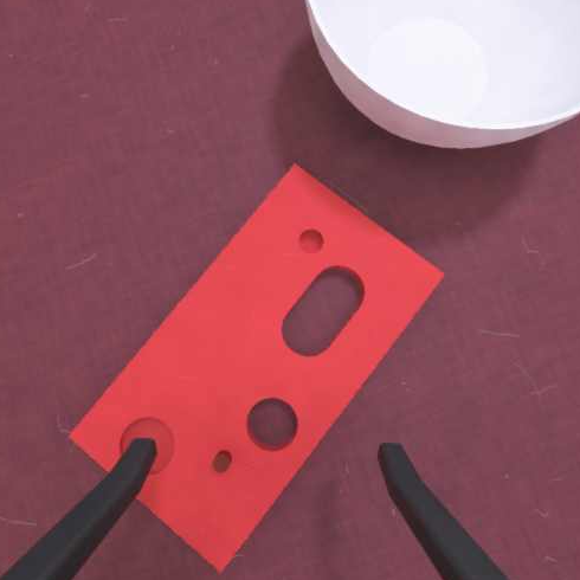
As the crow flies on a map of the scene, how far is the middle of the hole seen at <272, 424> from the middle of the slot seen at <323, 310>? 7.1 centimeters
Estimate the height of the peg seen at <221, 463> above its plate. 0.7 centimeters
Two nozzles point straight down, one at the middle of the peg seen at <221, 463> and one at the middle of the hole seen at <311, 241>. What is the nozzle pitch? 13.4 centimeters
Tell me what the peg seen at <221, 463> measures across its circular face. 0.9 centimeters
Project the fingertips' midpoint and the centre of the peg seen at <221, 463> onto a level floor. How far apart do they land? 3.6 centimeters
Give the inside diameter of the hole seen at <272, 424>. 2.9 centimeters
